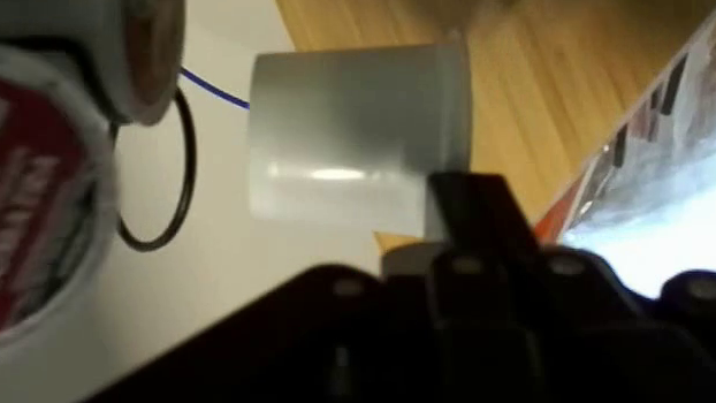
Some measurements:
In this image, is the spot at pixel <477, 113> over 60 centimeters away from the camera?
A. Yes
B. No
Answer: B
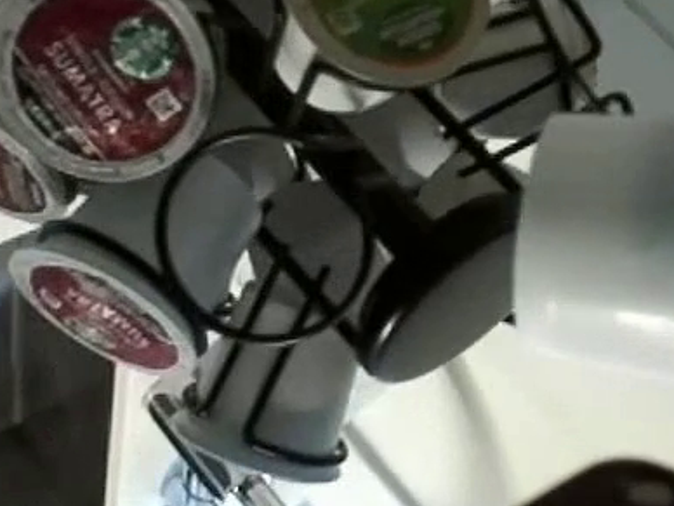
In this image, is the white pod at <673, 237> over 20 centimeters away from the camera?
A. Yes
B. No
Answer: B
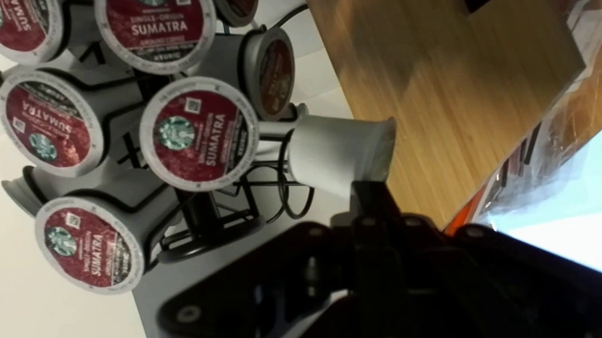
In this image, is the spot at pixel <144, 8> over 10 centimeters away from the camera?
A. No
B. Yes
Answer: B
